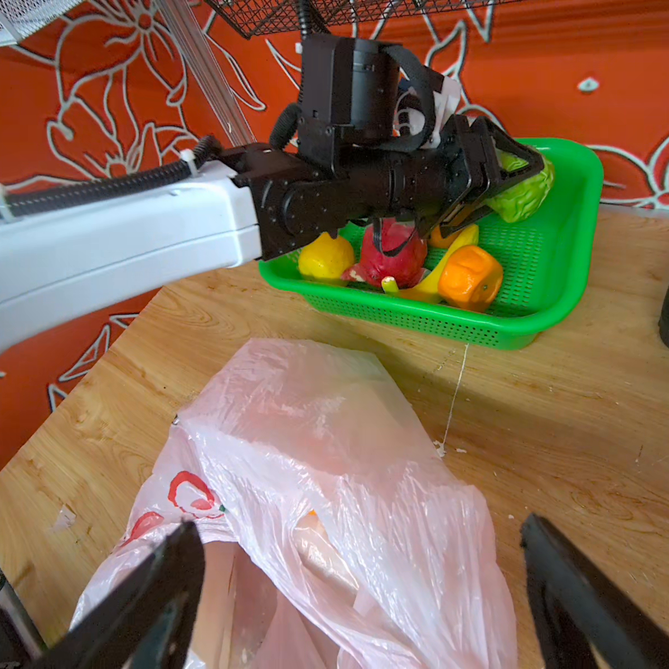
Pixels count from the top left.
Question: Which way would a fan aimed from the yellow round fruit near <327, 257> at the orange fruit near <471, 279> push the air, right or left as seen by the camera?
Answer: right

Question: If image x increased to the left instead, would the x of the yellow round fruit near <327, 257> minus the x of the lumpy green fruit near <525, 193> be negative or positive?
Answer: positive

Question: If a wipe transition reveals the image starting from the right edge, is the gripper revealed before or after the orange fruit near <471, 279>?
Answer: after

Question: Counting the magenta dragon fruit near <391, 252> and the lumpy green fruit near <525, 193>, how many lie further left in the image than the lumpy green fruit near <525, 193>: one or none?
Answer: one

